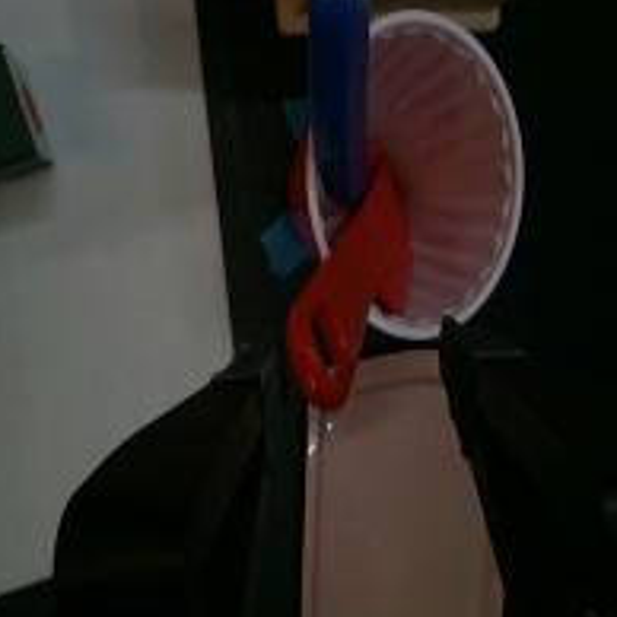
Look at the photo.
**Question:** What's the z-distance of point column 475, row 539 from the camera? Tell me briefly.
**Answer:** Estimated at 36.6 cm.

**Question:** What's the z-distance of point column 570, row 20 from the camera? Tell me briefly.
**Answer:** Estimated at 33.9 cm.

**Question:** What's the z-distance of point column 122, row 367 from the camera? Tell me briefly.
**Answer:** Estimated at 27.2 cm.

**Question:** What's the z-distance of point column 17, row 383 from the camera? Tell me briefly.
**Answer:** Estimated at 25.7 cm.

**Question:** What's the z-distance of point column 593, row 360 from the camera? Tell me briefly.
**Answer:** Estimated at 38.6 cm.

**Question:** What's the z-distance of point column 564, row 249 from the camera? Tell me briefly.
**Answer:** Estimated at 36.2 cm.

**Question:** Point column 602, row 186 — depth? Tell me briefly.
**Answer:** The camera is 36.7 cm from point column 602, row 186.

